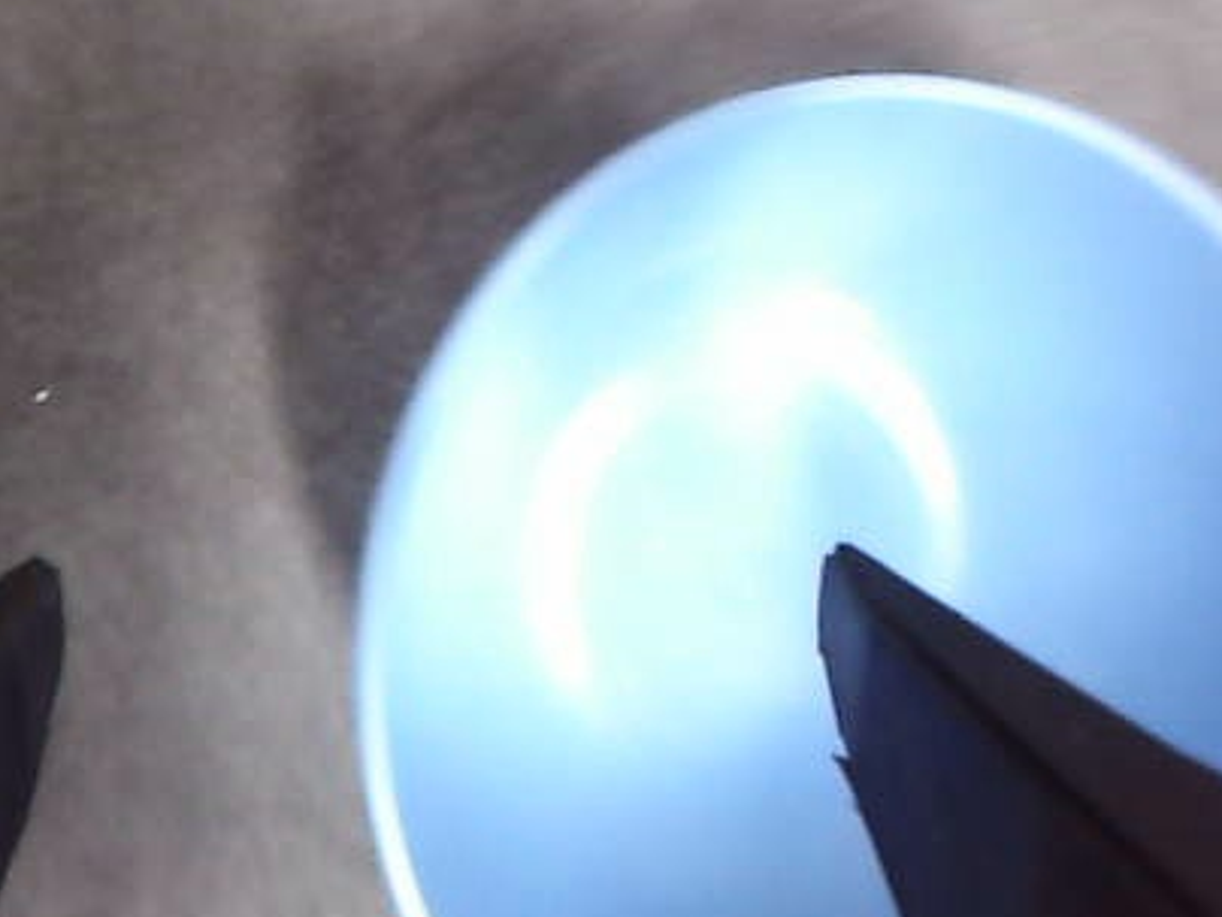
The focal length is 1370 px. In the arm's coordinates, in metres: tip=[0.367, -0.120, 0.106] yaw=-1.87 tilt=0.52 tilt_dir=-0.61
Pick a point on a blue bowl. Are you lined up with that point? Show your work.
Blue bowl: pixel (930, 322)
Going straight down, the gripper lands at: (400, 561)
Error right in the picture ≈ 0.082 m
Error up in the picture ≈ 0.032 m
Picture right, in the arm's axes = (cos(yaw), sin(yaw)) = (cos(-1.87), sin(-1.87)) = (-0.295, -0.956)
Picture up, in the arm's axes = (-sin(yaw), cos(yaw)) = (0.956, -0.295)
Move = error right · picture right + error up · picture up = 0.082 · (-0.295, -0.956) + 0.032 · (0.956, -0.295) = (0.006, -0.088) m
New position = tip + move = (0.367, -0.120) + (0.006, -0.088) = (0.373, -0.208) m
Length of the move = √(0.006² + (-0.088)²) = 0.088 m
Lined up (within 0.02 m)? 0.088 ≥ 0.02, so no
